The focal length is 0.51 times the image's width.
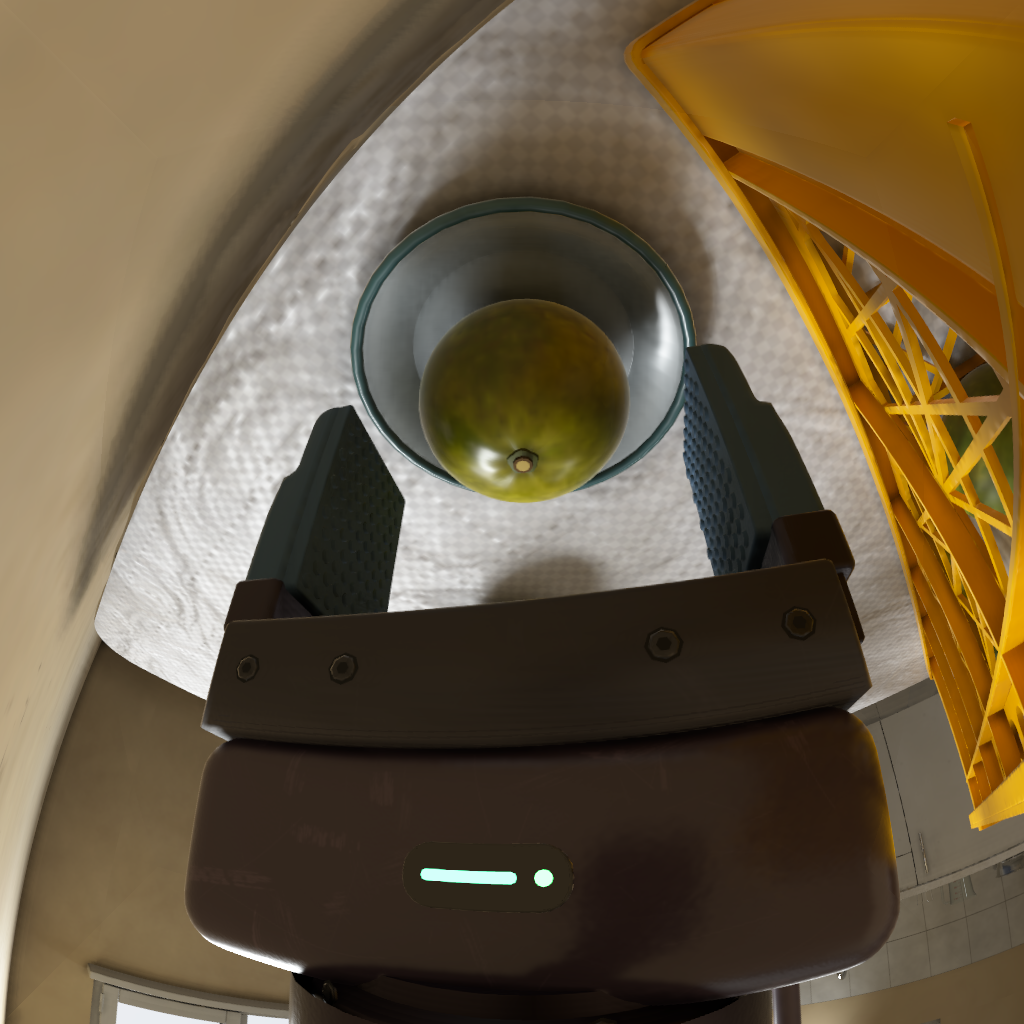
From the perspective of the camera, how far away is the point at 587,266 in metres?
0.136

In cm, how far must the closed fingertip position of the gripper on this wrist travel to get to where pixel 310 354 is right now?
8.3

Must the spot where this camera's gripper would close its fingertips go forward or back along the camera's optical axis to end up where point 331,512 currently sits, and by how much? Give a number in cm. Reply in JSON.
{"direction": "back", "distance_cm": 2.3}

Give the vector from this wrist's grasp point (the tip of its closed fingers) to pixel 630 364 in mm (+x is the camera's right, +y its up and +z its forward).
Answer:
(34, 26, 29)

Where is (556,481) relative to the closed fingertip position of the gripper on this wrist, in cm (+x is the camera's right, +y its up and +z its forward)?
(0.7, -1.3, -0.2)

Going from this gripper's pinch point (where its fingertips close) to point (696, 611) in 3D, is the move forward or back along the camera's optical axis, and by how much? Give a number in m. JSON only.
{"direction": "back", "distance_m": 0.067}

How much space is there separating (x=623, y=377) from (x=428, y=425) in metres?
0.050

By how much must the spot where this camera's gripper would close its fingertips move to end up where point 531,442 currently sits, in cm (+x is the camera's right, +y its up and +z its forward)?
(0.1, -0.4, -1.1)

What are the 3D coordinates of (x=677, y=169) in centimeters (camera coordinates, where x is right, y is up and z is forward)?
(4.4, 9.2, 11.5)

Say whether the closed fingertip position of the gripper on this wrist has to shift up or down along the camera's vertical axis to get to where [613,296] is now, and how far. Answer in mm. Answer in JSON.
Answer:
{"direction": "up", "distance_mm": 43}

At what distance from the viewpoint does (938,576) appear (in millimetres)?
163

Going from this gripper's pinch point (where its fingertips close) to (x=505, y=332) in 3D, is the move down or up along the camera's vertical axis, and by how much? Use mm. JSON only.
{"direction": "up", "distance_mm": 20}

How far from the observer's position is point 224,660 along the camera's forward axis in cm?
7.3

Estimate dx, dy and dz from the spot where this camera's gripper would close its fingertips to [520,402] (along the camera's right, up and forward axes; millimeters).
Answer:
(-2, 4, -16)

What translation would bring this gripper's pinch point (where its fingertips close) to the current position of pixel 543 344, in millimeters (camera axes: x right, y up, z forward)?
(3, 17, -17)

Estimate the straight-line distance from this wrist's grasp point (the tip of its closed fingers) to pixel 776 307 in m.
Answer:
0.092

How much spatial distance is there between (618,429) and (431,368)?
0.159 ft

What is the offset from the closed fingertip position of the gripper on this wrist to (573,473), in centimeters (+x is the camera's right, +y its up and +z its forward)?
(1.1, -1.1, -0.2)

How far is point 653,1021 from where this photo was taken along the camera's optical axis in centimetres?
3.4

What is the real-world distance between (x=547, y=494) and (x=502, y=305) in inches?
1.92
